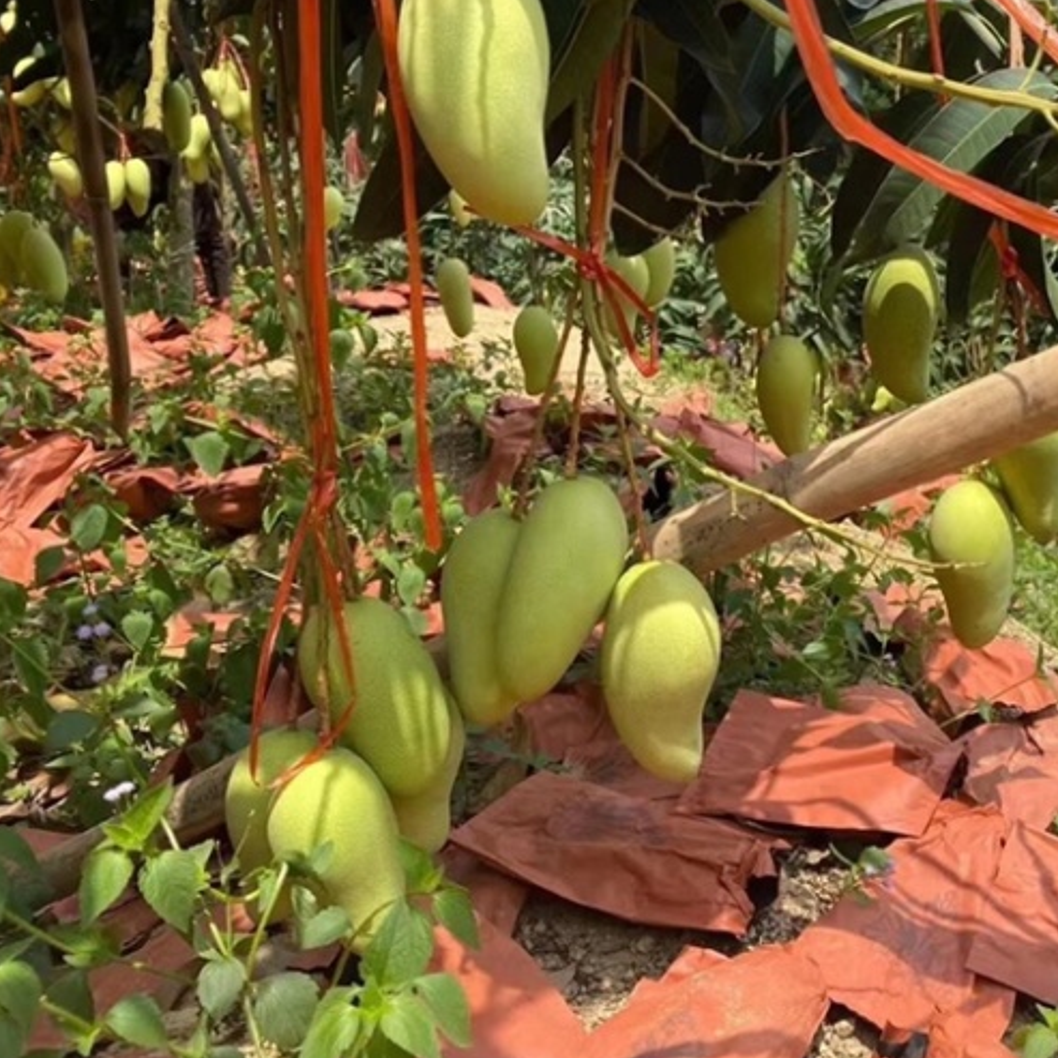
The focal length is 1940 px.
In the comparison between the wooden stake located at x=1007, y=404 and the point at x=956, y=880, the closer to the camera is the wooden stake located at x=1007, y=404.
Checking the point at x=906, y=322 against the point at x=900, y=814, the farther from the camera turns out to be the point at x=900, y=814.
Measured in 3D, the distance from the wooden stake located at x=1007, y=404 to the mango leaf located at x=951, y=149 is 0.22 meters.
